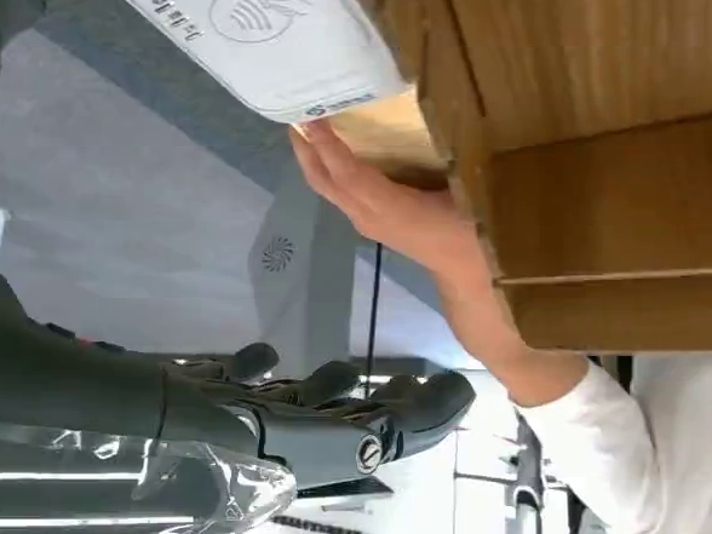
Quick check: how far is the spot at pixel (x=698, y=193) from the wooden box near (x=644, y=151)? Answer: 2.2cm
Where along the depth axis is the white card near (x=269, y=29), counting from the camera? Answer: 20.6cm
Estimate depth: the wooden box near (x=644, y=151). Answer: 17.8cm
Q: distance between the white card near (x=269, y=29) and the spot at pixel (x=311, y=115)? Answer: 6.1cm
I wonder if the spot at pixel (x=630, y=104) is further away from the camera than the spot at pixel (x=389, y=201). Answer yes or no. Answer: no
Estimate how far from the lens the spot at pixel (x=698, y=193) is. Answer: 16.6cm
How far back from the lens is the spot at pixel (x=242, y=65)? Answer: 22.7cm
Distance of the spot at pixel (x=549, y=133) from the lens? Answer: 19.1cm
